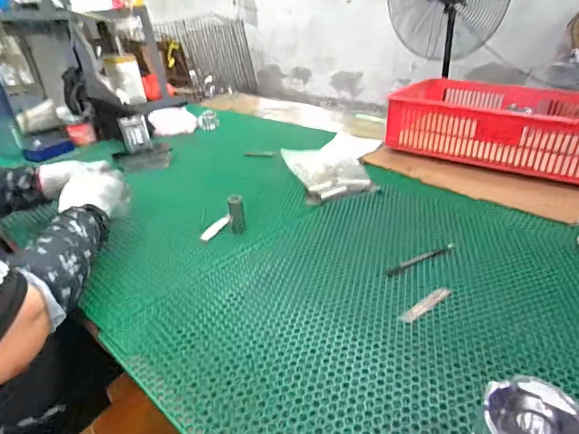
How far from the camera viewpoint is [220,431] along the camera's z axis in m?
0.411

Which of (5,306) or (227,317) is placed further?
(227,317)

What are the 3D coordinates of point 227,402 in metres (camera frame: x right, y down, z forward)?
(-0.072, 0.219, 0.439)

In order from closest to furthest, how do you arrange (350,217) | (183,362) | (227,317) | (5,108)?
(183,362)
(227,317)
(350,217)
(5,108)

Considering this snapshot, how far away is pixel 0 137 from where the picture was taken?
1.199m

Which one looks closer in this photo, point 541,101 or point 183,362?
point 183,362

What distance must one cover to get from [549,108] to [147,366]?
1.152 m

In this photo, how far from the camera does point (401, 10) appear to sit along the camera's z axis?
1.992 m

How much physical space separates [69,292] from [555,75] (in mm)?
2043

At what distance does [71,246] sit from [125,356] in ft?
0.605

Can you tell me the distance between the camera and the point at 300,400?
433 mm

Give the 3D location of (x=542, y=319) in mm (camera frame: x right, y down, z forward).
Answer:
(356, 145, 489)

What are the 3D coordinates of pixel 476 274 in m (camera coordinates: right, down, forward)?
(0.310, 0.096, 0.586)

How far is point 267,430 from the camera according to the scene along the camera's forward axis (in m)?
0.407

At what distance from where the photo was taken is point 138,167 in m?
1.097

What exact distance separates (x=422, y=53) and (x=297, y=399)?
6.392ft

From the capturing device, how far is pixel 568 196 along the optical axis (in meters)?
0.759

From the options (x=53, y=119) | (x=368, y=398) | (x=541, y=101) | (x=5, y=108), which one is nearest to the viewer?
(x=368, y=398)

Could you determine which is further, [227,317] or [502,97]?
[502,97]

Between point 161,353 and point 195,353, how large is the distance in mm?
46

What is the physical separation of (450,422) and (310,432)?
15.4 centimetres

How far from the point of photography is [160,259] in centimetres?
68.9

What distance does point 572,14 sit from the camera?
65.85 inches
